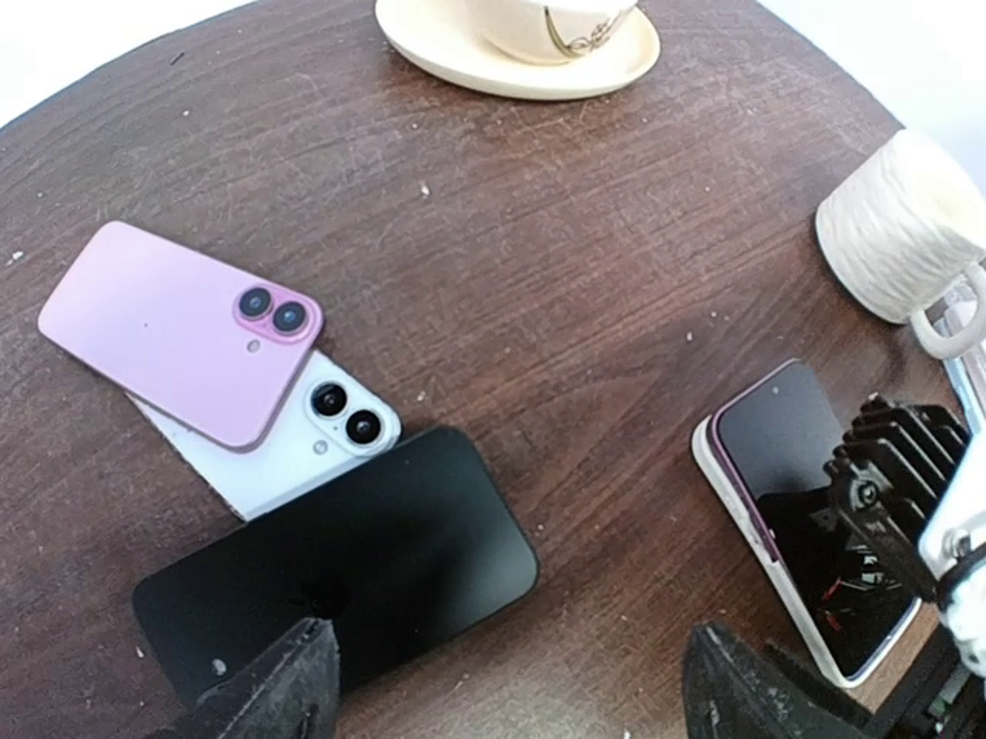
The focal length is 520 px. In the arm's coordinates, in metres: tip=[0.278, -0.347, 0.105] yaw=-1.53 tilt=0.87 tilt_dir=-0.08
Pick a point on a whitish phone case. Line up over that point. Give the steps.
Whitish phone case: pixel (305, 450)
Going straight down, the gripper lands at: (476, 634)
Offset right in the picture ≈ -0.067 m
Offset up in the picture ≈ 0.065 m
Picture right, in the arm's axes = (cos(yaw), sin(yaw)) = (cos(-1.53), sin(-1.53)) = (0.041, -0.999)
Picture up, in the arm's axes = (-sin(yaw), cos(yaw)) = (0.999, 0.041)
Move = offset right · picture right + offset up · picture up = -0.067 · (0.041, -0.999) + 0.065 · (0.999, 0.041) = (0.062, 0.070) m
Target = tip + move = (0.278, -0.347) + (0.062, 0.070) = (0.340, -0.277) m
Distance to move = √(0.062² + 0.070²) = 0.094 m
Lined up already (within 0.02 m)? 0.094 ≥ 0.02, so no
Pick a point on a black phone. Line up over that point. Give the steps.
Black phone: pixel (405, 550)
Going straight down, the gripper lands at: (476, 634)
Offset right in the picture ≈ -0.027 m
Offset up in the picture ≈ 0.030 m
Picture right, in the arm's axes = (cos(yaw), sin(yaw)) = (cos(-1.53), sin(-1.53)) = (0.041, -0.999)
Picture up, in the arm's axes = (-sin(yaw), cos(yaw)) = (0.999, 0.041)
Move = offset right · picture right + offset up · picture up = -0.027 · (0.041, -0.999) + 0.030 · (0.999, 0.041) = (0.029, 0.028) m
Target = tip + move = (0.278, -0.347) + (0.029, 0.028) = (0.307, -0.319) m
Distance to move = √(0.029² + 0.028²) = 0.040 m
Lined up already (within 0.02 m)? 0.040 ≥ 0.02, so no
